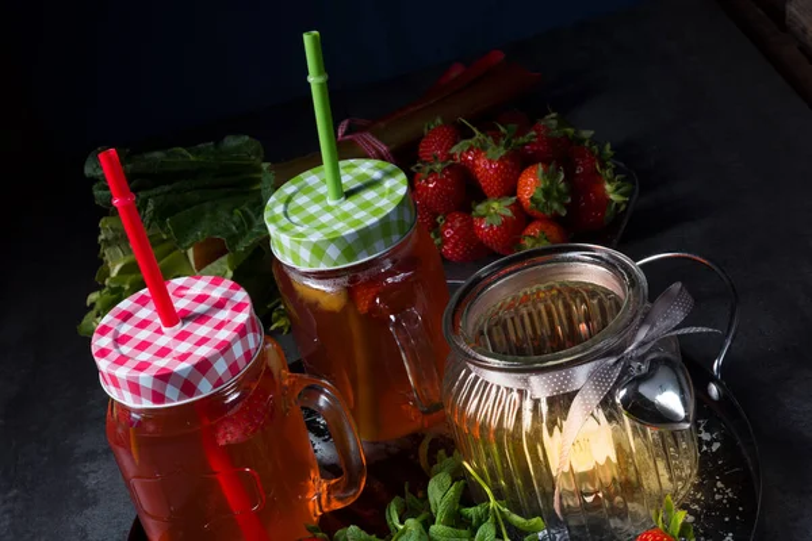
What is the depth value of the pile of strawberry at <514, 184> (centimetres)? A rough figure will do. 94cm
Determine the distance from the point at <762, 253> to the metal tray at <708, 494>. Answer in centimetres. A rough figure will do. 25cm
What is the distance between the camera and the point at <751, 231> (centimetres)? A rough figure will do. 92cm
Give me the direct distance from the point at <751, 231> to the grey ribbon bow at <616, 364>. Answer in centimetres. A rough figure will do. 31cm
From where this photo was taken, how far away is the glass jar of orange drink at <363, 295> (centimetres)? A rough figure will do. 70cm
Figure out whether the point at <762, 253> or the point at <385, 268> is nearer the camera. The point at <385, 268>
Estimate the camera's range to the metal tray at <708, 494>. Answer in centimetres. A rough figure will do. 68cm
Find out if the point at <765, 200> is farther than 170cm from the camera
Yes or no? No
